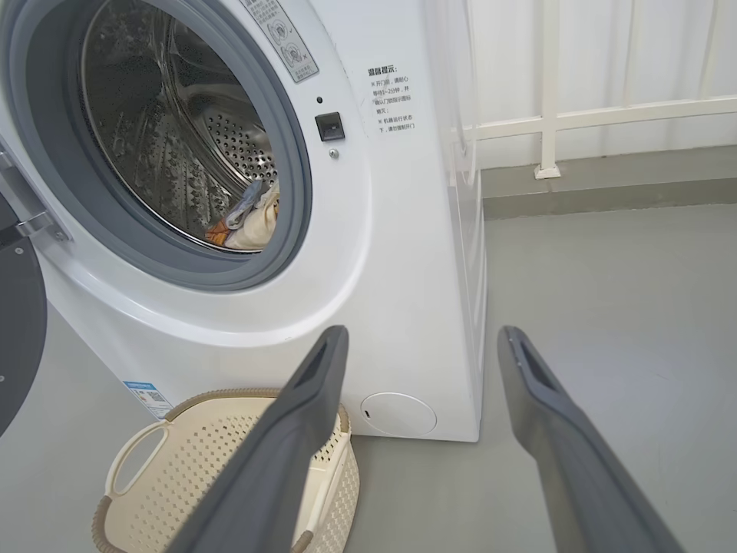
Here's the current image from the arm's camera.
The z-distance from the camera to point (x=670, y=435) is 43.9 centimeters.
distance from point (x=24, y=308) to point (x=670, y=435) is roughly 79.3 centimeters
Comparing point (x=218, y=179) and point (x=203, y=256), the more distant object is point (x=218, y=179).
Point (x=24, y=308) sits 45.0 centimeters from the camera.
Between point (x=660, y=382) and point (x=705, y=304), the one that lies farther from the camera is point (x=705, y=304).
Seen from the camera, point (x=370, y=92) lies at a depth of 28.2 centimeters.
